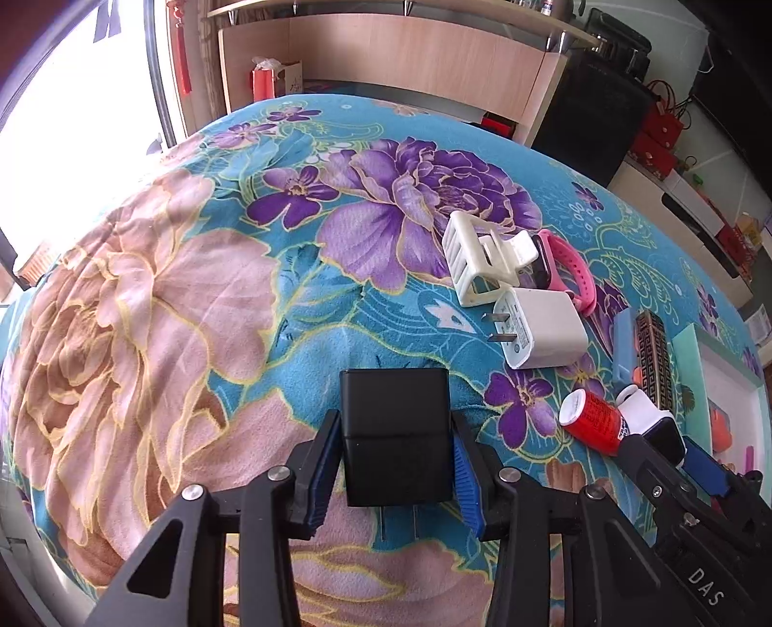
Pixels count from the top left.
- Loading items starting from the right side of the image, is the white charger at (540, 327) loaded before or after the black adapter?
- before
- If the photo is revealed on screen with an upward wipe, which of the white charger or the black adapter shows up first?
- the black adapter
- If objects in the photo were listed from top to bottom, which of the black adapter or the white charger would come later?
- the black adapter
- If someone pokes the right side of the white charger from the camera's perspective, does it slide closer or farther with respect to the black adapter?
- closer
